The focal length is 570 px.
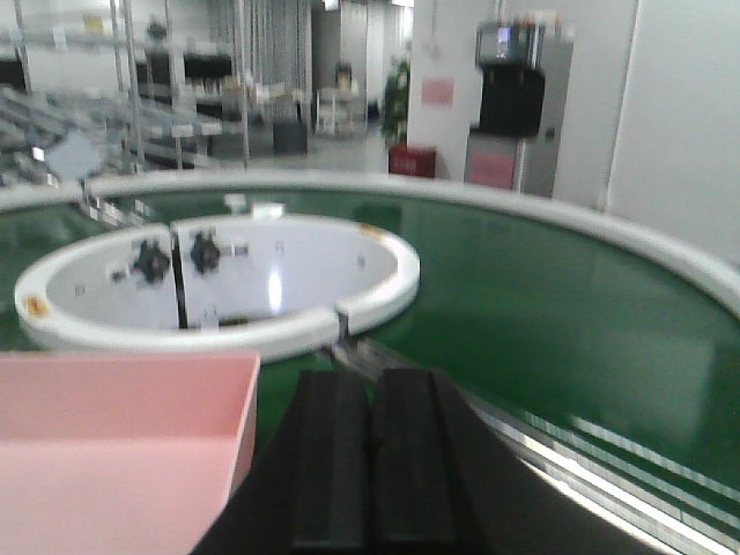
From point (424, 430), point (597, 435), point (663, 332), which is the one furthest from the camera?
point (663, 332)

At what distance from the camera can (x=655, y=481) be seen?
21.38 inches

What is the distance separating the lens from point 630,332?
83.6cm

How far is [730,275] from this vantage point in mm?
973

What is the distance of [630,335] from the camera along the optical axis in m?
0.828

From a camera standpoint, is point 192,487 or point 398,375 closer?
point 398,375

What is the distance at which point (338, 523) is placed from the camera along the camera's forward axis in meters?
0.076

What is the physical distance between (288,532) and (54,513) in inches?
20.53

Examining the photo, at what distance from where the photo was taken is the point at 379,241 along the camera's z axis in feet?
3.645

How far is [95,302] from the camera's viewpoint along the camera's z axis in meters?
1.004

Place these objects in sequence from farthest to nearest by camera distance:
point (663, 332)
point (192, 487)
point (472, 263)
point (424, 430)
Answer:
1. point (472, 263)
2. point (663, 332)
3. point (192, 487)
4. point (424, 430)

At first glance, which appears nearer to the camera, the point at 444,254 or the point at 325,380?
the point at 325,380

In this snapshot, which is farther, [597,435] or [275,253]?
[275,253]

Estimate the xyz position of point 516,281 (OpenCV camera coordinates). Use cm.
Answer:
(26.3, 4.0, 102.5)

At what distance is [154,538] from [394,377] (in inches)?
17.58

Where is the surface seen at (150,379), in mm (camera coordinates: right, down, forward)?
(-212, 118, 562)

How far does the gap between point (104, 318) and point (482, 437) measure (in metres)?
1.049

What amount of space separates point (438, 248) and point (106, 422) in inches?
30.19

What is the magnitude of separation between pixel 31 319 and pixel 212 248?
457 millimetres

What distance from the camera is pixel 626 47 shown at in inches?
117.20

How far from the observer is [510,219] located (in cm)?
142.6

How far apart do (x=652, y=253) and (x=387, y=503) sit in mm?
1204

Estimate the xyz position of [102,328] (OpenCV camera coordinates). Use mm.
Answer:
(-334, 87, 724)
